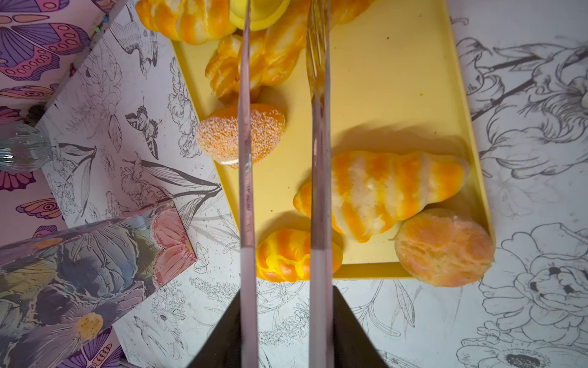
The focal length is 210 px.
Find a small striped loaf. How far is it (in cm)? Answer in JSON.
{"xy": [282, 253], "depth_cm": 23.5}
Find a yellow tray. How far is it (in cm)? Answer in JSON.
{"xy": [399, 104], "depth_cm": 18.4}
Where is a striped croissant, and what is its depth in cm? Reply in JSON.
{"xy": [382, 185], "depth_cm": 16.7}
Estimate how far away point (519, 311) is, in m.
0.185
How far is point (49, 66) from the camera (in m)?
0.421
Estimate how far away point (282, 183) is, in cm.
25.6
